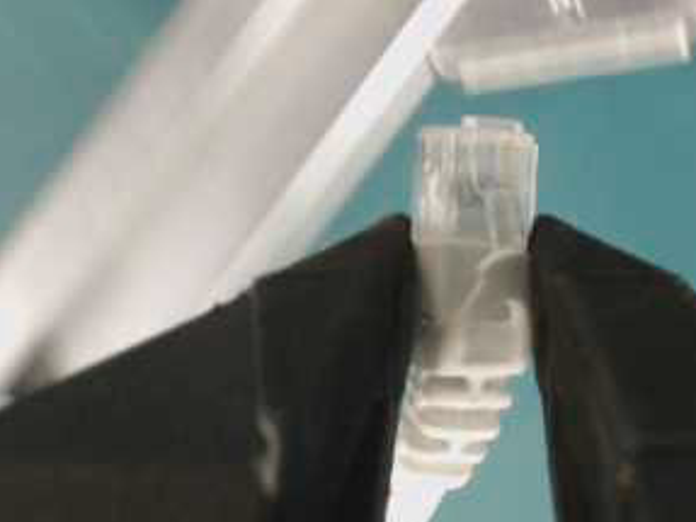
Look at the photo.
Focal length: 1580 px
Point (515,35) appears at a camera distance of 230 mm.
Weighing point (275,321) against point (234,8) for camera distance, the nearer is point (275,321).
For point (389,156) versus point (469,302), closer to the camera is point (469,302).
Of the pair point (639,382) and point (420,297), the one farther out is point (420,297).
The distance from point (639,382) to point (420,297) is 59 mm.
